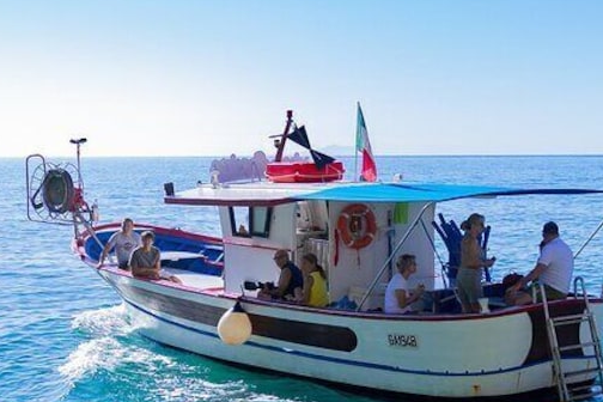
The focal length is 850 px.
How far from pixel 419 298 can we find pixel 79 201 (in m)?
9.44

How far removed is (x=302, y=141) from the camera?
14.6m

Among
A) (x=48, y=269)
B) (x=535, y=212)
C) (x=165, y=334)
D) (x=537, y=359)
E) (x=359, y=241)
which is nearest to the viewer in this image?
(x=537, y=359)

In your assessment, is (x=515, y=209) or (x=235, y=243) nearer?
(x=235, y=243)

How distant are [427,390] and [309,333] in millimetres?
2017

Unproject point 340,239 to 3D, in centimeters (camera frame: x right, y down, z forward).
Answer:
(60, 60, 1304)

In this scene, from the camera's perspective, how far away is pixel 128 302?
16373mm

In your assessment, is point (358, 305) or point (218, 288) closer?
point (358, 305)

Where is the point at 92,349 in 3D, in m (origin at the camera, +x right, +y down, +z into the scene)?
(-4.09, 2.93, 16.74)

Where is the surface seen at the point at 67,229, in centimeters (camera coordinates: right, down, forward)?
(-1255, 153, 4617)

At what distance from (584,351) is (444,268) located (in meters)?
2.64

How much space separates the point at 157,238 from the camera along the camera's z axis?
21.0m

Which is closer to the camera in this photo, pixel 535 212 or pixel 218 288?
pixel 218 288

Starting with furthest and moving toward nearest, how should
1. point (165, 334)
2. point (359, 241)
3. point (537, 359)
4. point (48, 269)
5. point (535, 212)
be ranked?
point (535, 212) → point (48, 269) → point (165, 334) → point (359, 241) → point (537, 359)

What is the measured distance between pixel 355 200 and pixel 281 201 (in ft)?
3.93

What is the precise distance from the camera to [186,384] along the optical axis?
45.2 feet

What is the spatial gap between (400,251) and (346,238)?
92 centimetres

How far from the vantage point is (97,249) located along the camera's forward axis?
65.1 ft

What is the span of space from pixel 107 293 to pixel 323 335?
43.6 feet

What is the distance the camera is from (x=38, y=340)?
1804 cm

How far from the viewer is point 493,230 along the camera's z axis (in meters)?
38.3

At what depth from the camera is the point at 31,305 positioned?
22164mm

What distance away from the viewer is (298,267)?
1321cm
